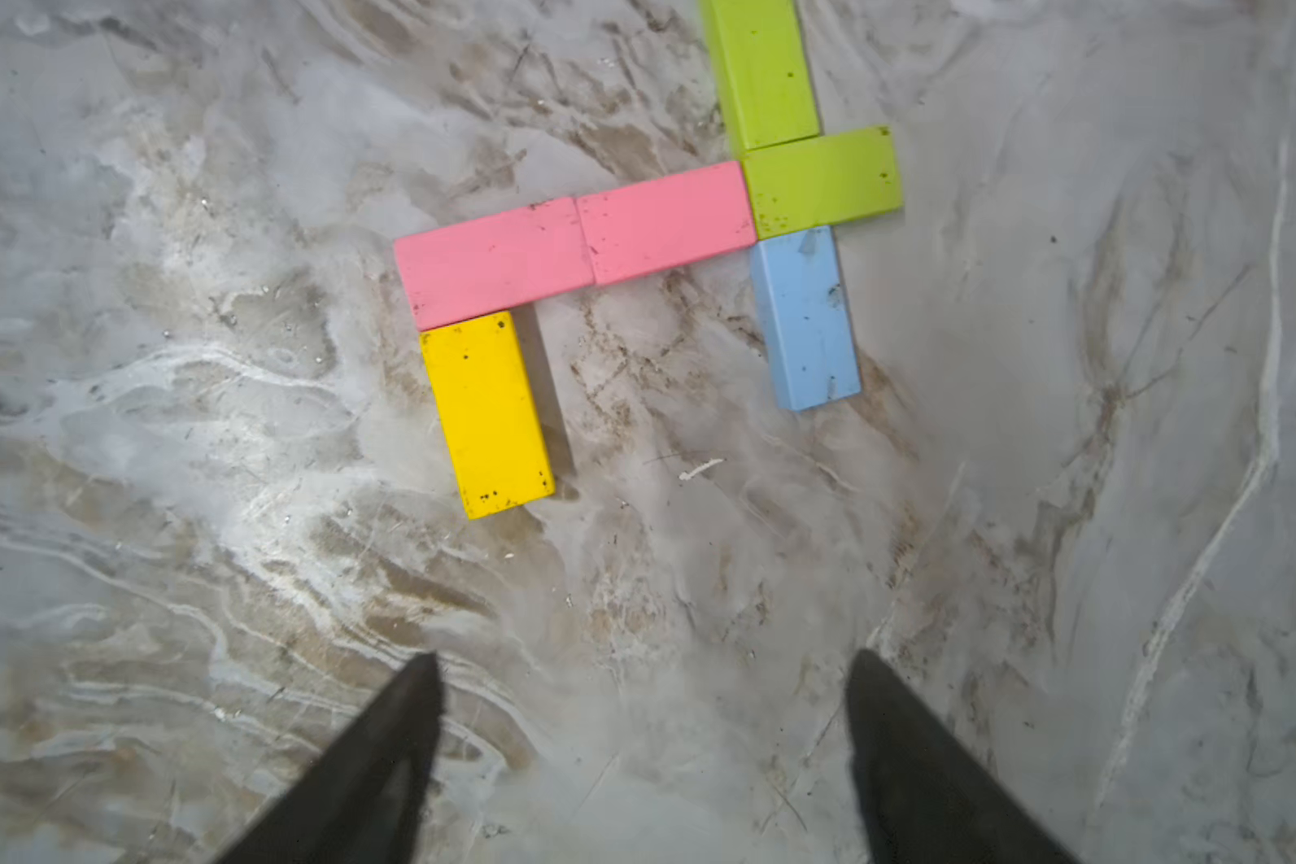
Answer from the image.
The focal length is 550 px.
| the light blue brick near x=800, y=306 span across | 0.033 m |
